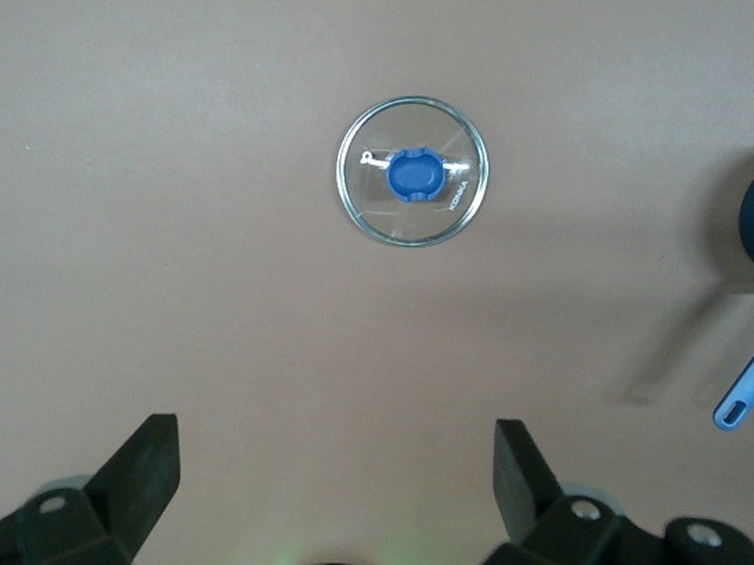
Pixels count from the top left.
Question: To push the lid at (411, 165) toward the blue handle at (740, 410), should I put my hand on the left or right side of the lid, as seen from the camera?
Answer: left

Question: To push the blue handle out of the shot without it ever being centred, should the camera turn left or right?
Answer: left

